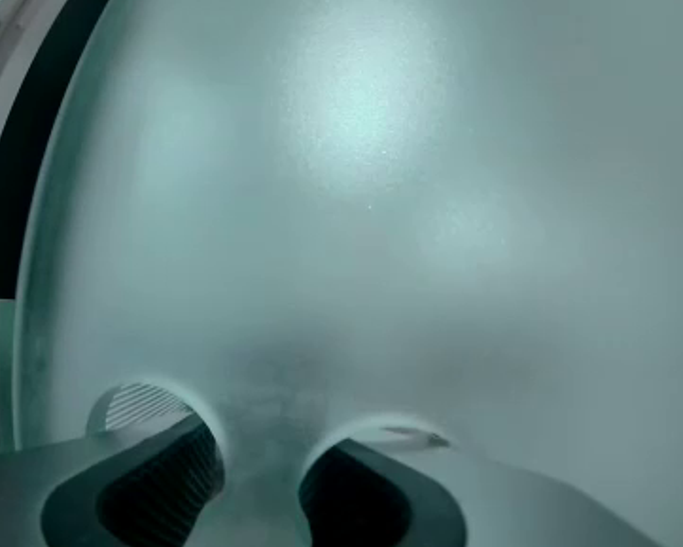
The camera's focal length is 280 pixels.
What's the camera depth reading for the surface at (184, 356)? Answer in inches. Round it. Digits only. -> 4
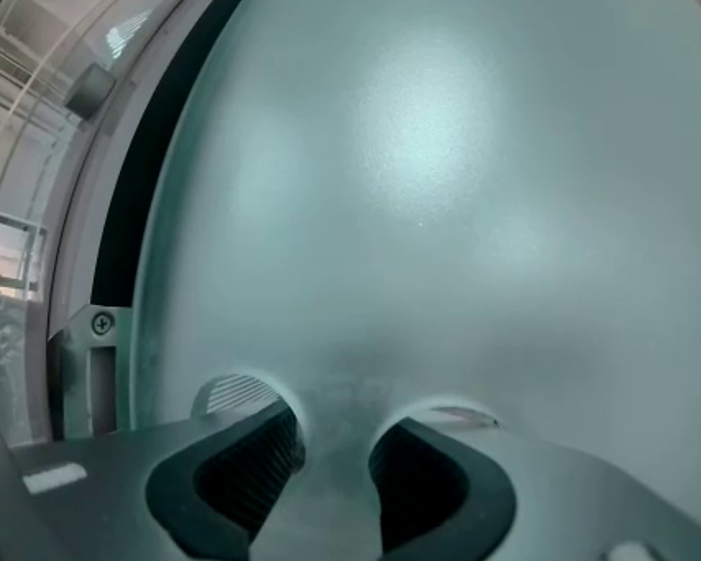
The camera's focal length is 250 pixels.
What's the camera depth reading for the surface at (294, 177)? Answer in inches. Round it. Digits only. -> 4
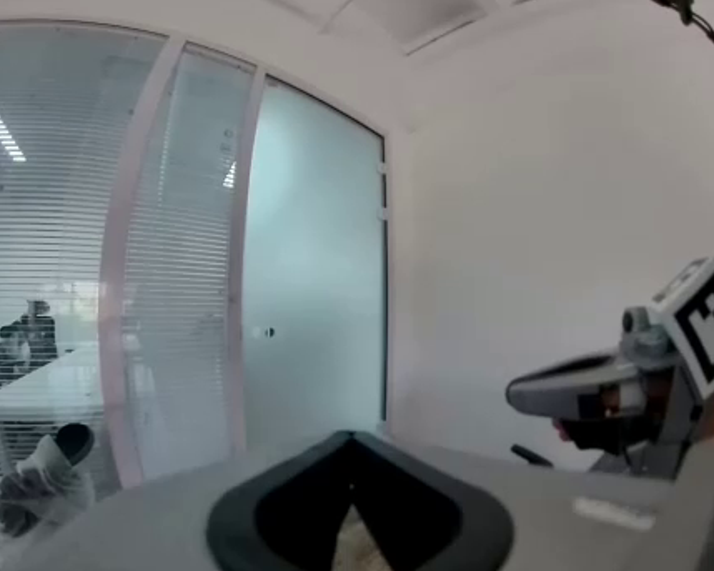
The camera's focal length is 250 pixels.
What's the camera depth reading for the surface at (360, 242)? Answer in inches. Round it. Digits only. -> 55
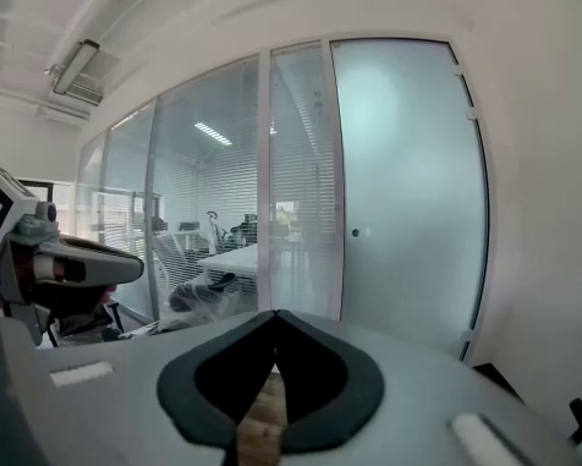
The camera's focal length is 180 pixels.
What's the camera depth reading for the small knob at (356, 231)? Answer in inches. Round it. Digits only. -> 38
